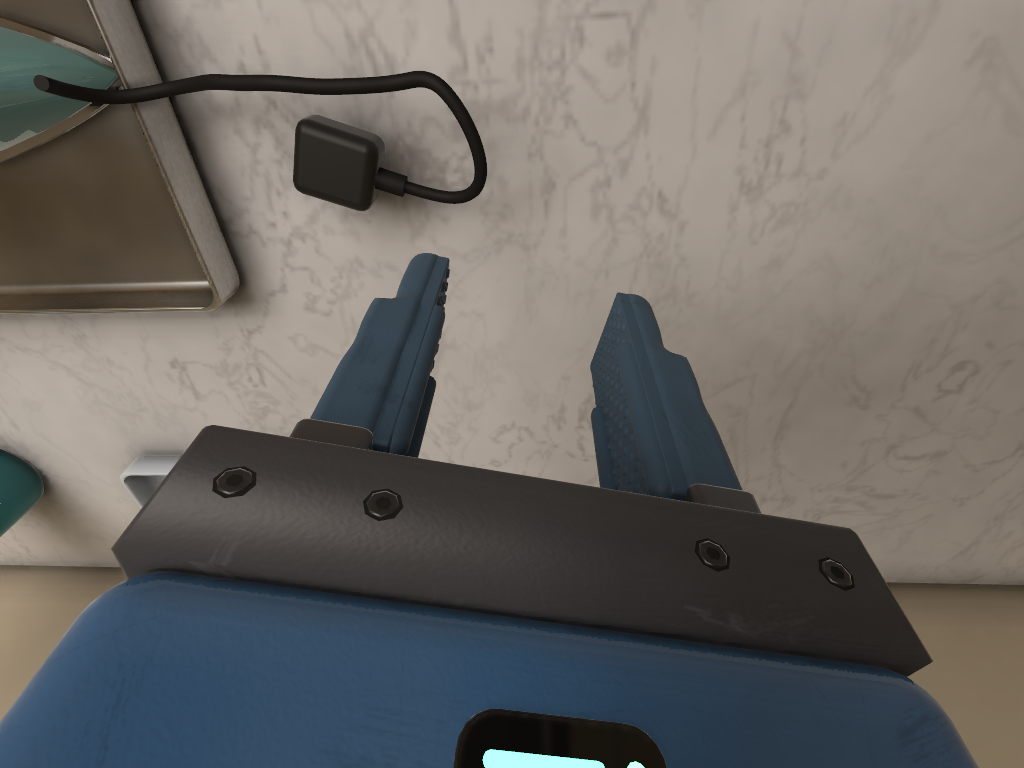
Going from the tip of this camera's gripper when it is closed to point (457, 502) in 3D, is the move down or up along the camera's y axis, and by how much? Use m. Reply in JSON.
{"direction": "down", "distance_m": 0.037}

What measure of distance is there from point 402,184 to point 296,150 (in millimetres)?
51

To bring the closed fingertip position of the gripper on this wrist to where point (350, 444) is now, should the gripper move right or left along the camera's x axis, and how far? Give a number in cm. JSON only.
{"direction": "left", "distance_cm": 3.0}

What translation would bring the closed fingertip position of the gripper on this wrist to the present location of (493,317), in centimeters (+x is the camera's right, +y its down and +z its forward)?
(-1.6, -2.4, 18.0)

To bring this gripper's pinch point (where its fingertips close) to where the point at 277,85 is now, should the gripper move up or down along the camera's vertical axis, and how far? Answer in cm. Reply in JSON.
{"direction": "up", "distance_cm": 10.4}

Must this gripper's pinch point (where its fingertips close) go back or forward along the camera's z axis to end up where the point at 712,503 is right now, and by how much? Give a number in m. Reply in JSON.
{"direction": "back", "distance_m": 0.068}

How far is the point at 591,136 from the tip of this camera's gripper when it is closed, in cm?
16.3

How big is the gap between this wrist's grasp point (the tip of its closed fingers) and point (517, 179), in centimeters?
15.9

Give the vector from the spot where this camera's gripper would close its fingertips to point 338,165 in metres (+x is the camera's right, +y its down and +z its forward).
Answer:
(-0.088, -0.085, 0.088)

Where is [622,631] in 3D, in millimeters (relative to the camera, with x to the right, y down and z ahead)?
(13, 29, 57)

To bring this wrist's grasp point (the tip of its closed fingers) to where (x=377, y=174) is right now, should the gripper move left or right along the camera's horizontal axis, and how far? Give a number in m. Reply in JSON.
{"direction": "left", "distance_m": 0.071}

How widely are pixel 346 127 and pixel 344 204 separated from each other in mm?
36

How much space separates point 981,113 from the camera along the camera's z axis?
249mm

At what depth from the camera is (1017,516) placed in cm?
41.7

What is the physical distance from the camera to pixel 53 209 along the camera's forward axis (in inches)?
11.83

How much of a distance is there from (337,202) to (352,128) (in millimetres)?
36

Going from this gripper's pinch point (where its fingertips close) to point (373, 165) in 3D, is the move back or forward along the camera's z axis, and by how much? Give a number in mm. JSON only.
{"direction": "forward", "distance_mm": 90}

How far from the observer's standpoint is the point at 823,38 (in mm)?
235

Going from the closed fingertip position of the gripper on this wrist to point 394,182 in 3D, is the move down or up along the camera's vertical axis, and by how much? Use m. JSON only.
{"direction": "up", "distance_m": 0.080}

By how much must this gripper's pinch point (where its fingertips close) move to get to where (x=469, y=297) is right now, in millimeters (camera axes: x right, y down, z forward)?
(-32, -36, 173)
